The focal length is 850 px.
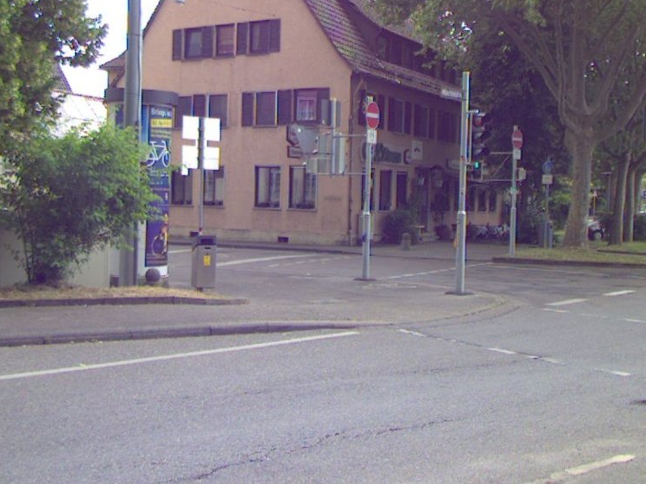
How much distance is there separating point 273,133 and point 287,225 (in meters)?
3.59

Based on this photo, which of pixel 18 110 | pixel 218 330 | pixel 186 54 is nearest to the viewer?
pixel 218 330

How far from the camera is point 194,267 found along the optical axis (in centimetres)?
1399

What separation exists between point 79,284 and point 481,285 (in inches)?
354

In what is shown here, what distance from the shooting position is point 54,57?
11.2 m

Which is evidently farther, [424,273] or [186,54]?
[186,54]

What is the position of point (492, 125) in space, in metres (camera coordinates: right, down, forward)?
(7.86, -5.25, 40.35)

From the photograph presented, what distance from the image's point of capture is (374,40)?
4194cm

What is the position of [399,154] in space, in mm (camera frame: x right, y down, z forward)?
(3234, -3658, 36789)

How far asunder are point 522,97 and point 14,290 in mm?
29398

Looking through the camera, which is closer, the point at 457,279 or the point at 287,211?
the point at 457,279

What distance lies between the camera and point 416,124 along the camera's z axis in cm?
3857

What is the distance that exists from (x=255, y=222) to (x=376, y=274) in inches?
631

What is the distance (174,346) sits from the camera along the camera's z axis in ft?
29.1

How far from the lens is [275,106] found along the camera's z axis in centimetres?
3380

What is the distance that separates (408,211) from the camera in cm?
3701

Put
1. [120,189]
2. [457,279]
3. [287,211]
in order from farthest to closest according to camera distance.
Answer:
[287,211]
[457,279]
[120,189]

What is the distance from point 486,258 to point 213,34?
16183mm

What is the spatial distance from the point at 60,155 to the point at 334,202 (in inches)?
843

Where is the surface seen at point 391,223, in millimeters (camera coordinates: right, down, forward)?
(2739, -712, 35055)

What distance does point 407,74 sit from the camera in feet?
122

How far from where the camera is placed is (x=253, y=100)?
34473 mm
